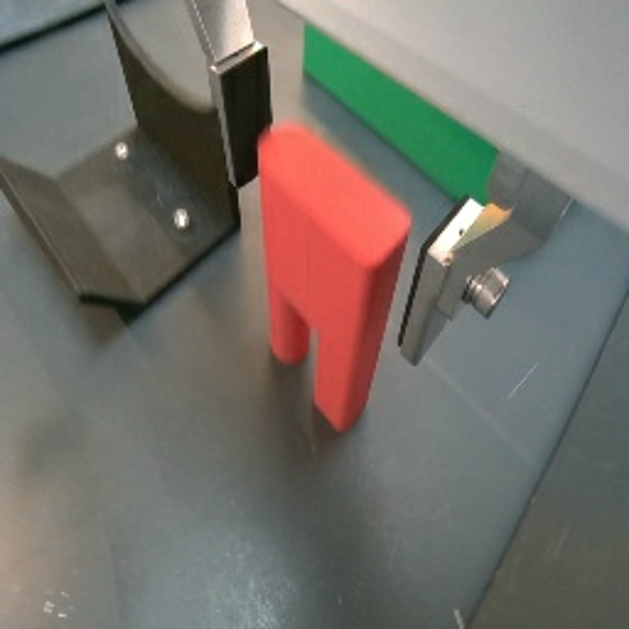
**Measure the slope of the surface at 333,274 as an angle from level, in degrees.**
89

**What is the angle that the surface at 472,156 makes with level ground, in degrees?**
87

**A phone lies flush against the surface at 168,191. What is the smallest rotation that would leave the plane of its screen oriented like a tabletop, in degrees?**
0

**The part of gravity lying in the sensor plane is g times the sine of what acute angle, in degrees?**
36

